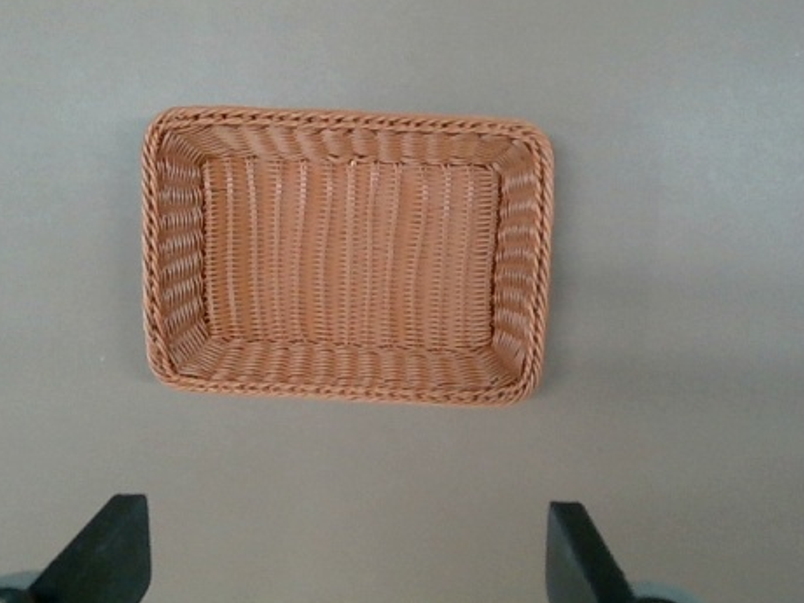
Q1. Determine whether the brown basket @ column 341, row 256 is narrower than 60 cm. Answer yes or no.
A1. yes

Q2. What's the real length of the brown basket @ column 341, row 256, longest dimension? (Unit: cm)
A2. approximately 34.3 cm

